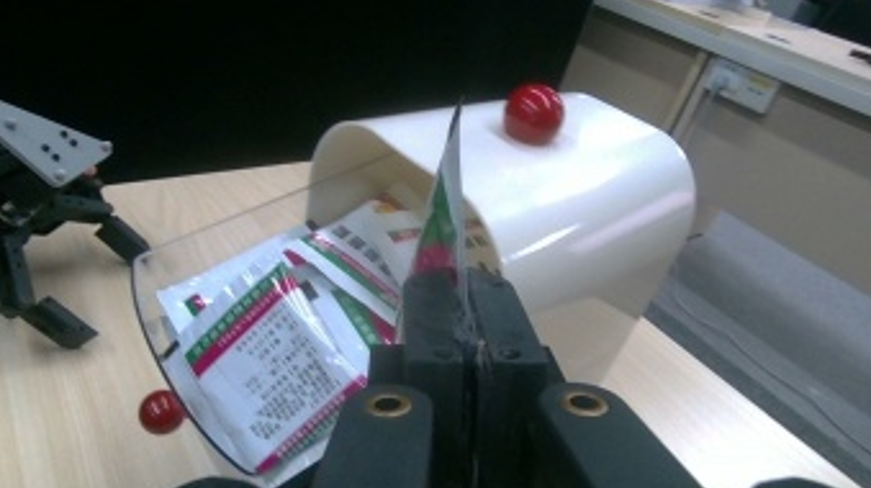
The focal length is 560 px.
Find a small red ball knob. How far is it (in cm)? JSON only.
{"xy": [535, 104], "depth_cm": 23.2}
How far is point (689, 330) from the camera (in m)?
1.66
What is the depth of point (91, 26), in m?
0.74
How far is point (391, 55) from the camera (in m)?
1.08
